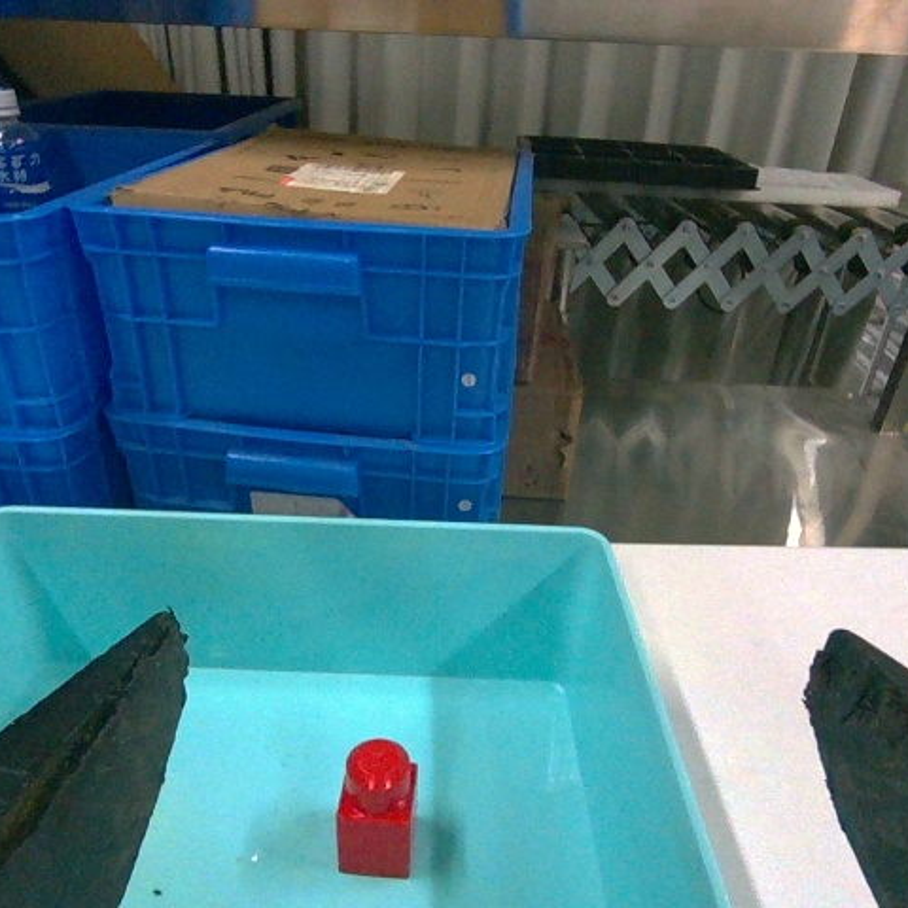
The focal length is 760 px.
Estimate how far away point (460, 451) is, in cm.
56.3
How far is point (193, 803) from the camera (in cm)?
35.3
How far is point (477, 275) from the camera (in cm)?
50.5
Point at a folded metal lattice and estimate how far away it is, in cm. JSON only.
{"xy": [721, 256], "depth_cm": 140.6}
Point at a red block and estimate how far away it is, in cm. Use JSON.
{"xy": [375, 810], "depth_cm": 30.6}
